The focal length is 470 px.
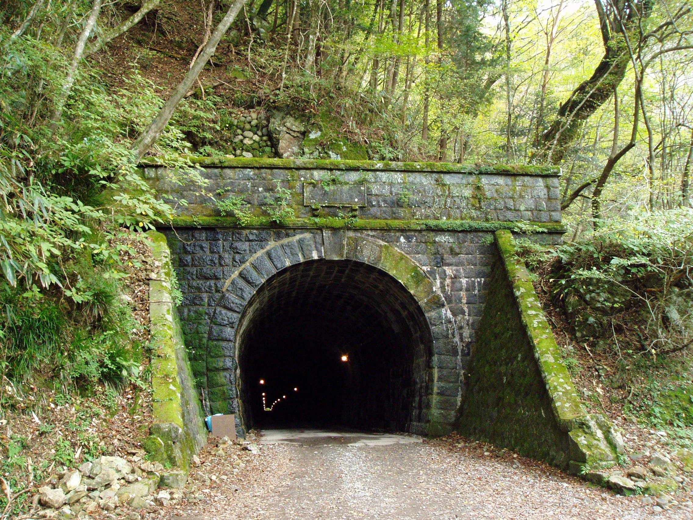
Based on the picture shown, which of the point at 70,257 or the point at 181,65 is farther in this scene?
the point at 181,65

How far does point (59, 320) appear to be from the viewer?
14.9 feet

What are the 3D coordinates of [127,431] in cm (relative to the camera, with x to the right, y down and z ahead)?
(-216, 169, 466)

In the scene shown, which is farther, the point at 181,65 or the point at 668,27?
the point at 181,65

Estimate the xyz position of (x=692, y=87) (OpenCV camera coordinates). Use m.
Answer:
(7.89, -3.93, 10.79)

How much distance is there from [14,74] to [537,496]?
6.72m

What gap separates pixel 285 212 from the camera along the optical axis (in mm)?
7637

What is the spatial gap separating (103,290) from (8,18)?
3167mm

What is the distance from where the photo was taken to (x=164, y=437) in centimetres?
473

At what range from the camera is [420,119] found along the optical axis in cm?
1316

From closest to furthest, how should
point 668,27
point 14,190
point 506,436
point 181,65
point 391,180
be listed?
point 14,190 → point 506,436 → point 391,180 → point 668,27 → point 181,65

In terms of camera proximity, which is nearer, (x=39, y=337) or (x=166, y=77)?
(x=39, y=337)

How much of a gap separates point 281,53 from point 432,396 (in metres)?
8.89

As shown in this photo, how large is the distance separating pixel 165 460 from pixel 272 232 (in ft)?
13.1

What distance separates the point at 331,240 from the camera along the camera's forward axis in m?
7.83

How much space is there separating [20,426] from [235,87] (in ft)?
30.8

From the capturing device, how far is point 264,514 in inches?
159

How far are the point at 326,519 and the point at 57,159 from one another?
457 centimetres

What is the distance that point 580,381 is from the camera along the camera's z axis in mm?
6145

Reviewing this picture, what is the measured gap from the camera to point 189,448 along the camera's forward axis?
17.4 feet

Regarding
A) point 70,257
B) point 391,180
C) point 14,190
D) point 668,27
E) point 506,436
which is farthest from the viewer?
point 668,27

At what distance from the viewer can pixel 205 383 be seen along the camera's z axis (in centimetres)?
712

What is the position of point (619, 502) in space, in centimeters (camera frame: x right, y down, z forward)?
(250, 223, 434)
